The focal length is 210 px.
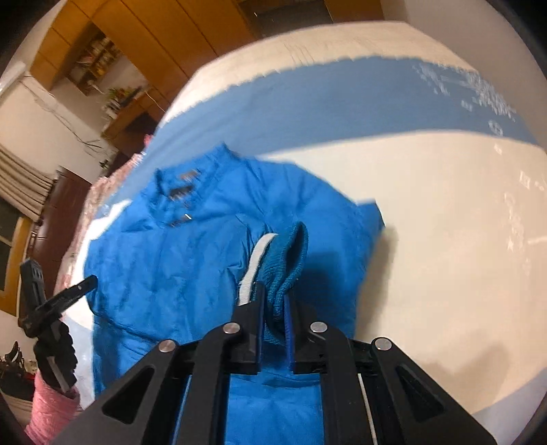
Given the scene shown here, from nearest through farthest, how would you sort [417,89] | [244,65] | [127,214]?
[417,89] → [127,214] → [244,65]

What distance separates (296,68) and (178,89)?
6.309 ft

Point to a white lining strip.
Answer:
(254, 259)

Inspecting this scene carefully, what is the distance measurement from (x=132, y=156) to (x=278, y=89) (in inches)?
110.34

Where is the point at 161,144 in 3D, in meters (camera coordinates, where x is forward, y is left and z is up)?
(0.459, 0.294, 0.230)

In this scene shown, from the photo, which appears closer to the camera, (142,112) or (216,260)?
(216,260)

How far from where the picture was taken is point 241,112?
1.205 feet

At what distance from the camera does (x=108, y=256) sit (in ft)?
0.993

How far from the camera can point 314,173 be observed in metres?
0.243

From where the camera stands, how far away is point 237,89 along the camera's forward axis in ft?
1.415

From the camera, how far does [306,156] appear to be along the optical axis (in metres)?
0.259

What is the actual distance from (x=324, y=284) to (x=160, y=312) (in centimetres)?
18.8

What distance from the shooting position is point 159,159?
1.397ft

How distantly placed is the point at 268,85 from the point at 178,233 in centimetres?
37.7

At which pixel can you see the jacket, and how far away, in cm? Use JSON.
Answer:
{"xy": [178, 246], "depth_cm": 22.6}

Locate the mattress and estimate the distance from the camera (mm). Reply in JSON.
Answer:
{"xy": [427, 239], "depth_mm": 165}

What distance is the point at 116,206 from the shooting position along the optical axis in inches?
17.30

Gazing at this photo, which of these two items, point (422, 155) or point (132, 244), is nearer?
point (422, 155)

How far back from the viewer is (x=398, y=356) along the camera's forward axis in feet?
0.177

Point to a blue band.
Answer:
(342,102)

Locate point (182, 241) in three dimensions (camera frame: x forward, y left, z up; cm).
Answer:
(22.8, 10.6, -1.1)
